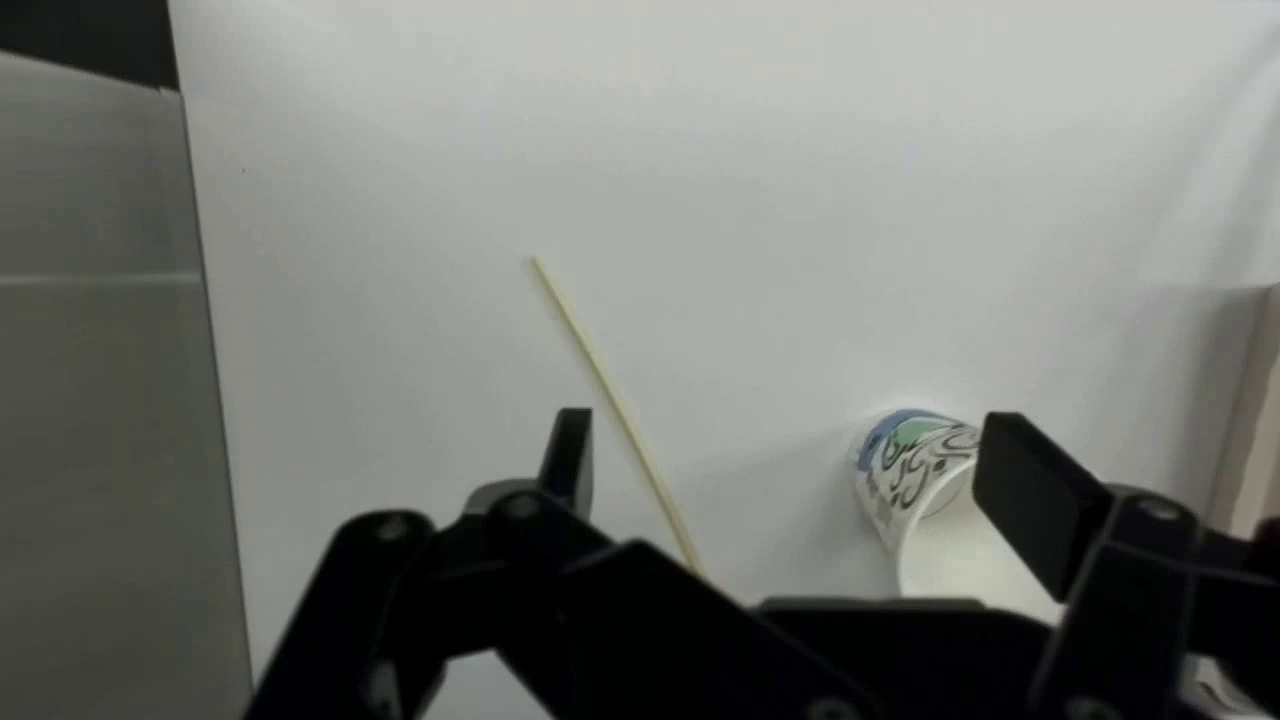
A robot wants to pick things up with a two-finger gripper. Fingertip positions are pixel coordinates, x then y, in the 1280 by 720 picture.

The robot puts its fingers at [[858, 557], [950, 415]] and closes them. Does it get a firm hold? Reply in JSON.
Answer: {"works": true}

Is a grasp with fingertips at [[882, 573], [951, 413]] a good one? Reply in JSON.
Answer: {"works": true}

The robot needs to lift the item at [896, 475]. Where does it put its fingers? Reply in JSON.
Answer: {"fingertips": [[836, 560], [988, 414]]}

